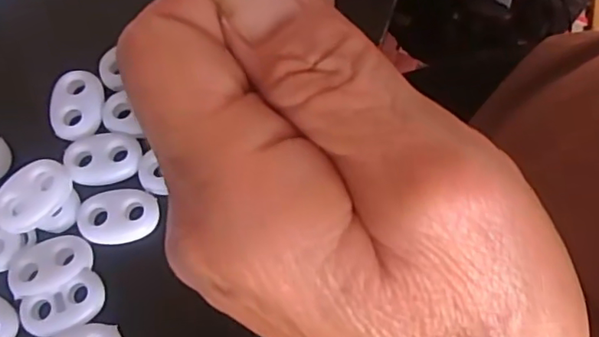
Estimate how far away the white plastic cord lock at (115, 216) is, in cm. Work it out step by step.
Endpoints: (76, 223), (159, 211)
Real span ≈ 2.4 cm
Span in the image = √((159 - 76)² + (223 - 211)²) = 84 px
Focal length ≈ 580 px
Distance = focal length · real span / span in the image = 580 · 2.4 / 84 = 16.6 cm
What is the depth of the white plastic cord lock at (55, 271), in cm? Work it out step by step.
Endpoints: (8, 283), (91, 247)
Real span ≈ 2.5 cm
Span in the image = √((91 - 8)² + (283 - 247)²) = 90 px
Distance = focal length · real span / span in the image = 580 · 2.5 / 90 = 16.1 cm
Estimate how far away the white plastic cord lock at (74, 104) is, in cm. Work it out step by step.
Endpoints: (74, 70), (74, 140)
Real span ≈ 2.1 cm
Span in the image = 140 - 70 = 70 px
Distance = focal length · real span / span in the image = 580 · 2.1 / 70 = 17.4 cm
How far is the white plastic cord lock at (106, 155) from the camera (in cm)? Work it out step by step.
Endpoints: (63, 163), (141, 155)
Real span ≈ 2.3 cm
Span in the image = √((141 - 63)² + (163 - 155)²) = 78 px
Distance = focal length · real span / span in the image = 580 · 2.3 / 78 = 17.1 cm
